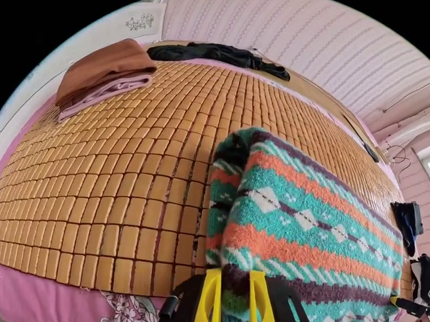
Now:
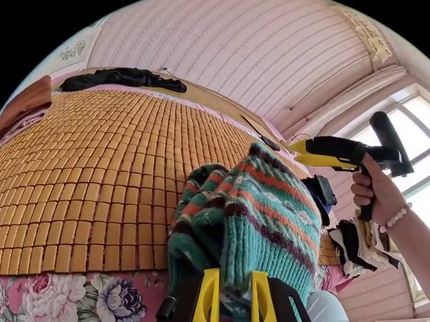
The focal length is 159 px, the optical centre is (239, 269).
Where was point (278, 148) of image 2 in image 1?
[376, 157]
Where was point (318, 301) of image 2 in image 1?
out of view
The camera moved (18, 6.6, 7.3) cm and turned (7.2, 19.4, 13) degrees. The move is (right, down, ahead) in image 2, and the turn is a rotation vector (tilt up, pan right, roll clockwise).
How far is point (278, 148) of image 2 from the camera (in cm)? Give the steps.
Same point in image 1: (376, 157)
Lens distortion: too large to triangulate
Estimated depth ~ 86.2 cm
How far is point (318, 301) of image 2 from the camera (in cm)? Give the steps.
Same point in image 1: out of view, so can't triangulate
Estimated depth ~ 43.3 cm
